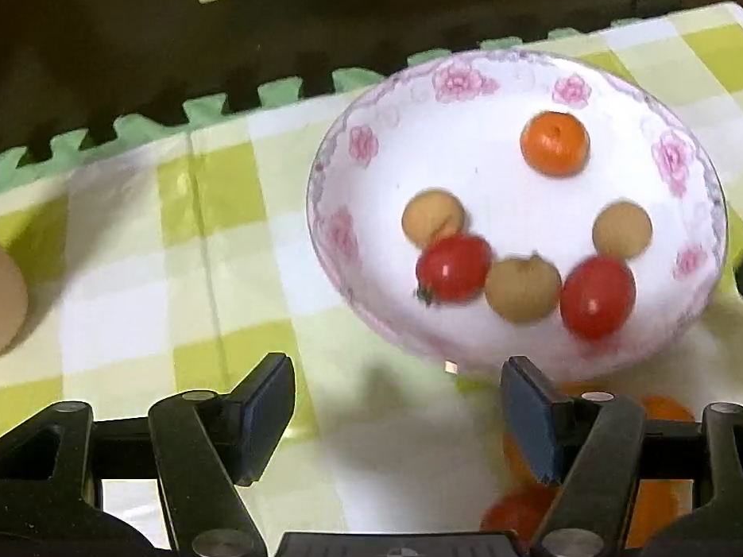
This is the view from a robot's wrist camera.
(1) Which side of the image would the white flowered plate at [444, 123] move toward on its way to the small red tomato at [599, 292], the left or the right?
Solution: right
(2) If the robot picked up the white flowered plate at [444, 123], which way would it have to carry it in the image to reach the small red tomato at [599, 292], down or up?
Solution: down
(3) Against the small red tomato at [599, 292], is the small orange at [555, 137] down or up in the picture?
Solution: up
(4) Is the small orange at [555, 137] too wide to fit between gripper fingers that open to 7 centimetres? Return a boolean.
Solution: false
